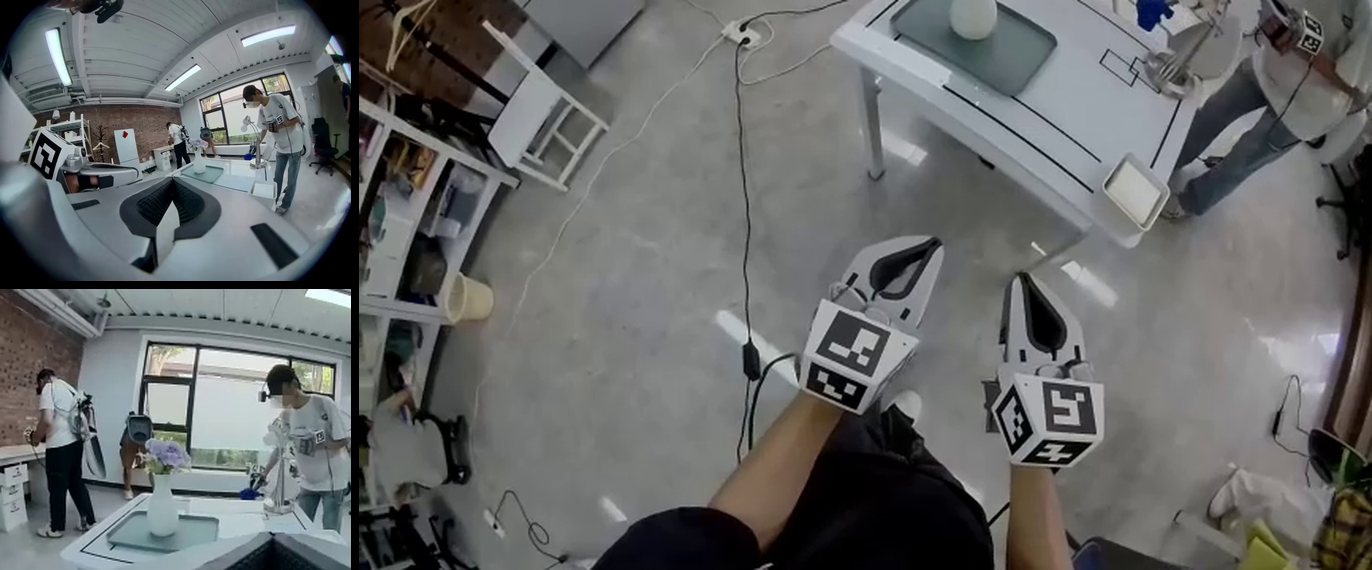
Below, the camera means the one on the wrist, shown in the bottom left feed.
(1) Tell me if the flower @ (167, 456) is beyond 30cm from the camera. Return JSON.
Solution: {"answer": true}
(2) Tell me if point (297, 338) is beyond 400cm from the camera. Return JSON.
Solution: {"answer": false}
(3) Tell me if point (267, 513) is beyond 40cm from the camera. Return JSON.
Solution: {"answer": true}
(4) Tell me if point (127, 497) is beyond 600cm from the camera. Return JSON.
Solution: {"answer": false}
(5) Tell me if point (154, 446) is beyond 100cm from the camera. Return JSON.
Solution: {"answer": false}
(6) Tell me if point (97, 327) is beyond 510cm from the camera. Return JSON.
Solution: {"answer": false}
